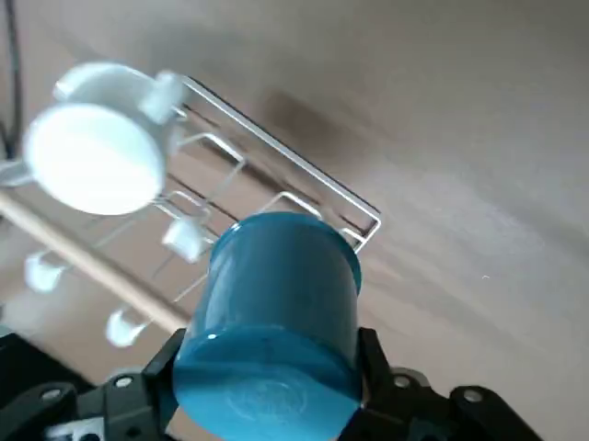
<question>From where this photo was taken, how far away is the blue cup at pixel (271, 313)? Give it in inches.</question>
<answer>4.5 in</answer>
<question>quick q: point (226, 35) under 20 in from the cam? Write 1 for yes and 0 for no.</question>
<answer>1</answer>
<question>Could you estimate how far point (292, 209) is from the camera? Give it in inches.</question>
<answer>13.3 in</answer>
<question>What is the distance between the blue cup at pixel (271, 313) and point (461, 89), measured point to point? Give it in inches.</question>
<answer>9.2 in</answer>
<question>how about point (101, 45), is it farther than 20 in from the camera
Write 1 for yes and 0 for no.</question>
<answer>0</answer>
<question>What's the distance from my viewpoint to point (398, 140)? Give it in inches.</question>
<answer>11.3 in</answer>
